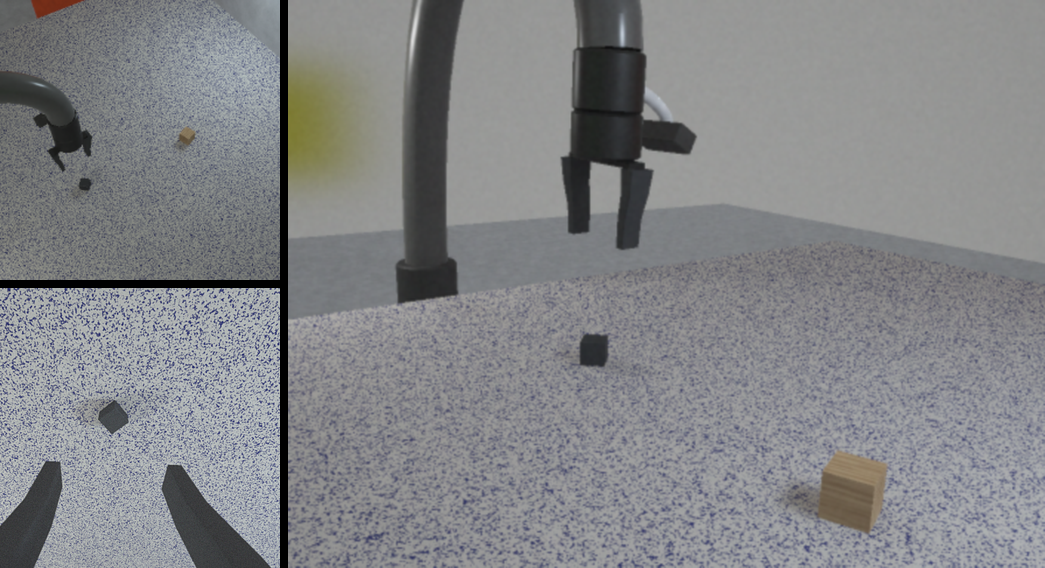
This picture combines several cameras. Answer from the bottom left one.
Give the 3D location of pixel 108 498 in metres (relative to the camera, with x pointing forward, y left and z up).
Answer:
(0.309, 0.061, -0.126)

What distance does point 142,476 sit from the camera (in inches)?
11.62

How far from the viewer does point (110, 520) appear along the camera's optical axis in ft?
1.11

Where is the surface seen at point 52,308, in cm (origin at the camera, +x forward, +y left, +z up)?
(17.2, 9.3, 12.5)

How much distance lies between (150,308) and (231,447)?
21.9cm

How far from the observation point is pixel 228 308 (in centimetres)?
20.3

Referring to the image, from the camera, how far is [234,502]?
0.35m

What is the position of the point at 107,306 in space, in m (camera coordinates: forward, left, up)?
(0.181, 0.036, 0.125)

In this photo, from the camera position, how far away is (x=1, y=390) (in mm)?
198

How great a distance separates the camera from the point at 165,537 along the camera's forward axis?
37.9 cm

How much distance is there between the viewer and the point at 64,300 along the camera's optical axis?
0.17 metres

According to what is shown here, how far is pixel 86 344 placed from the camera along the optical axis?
0.19 m

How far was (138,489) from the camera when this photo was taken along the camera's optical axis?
12.08 inches
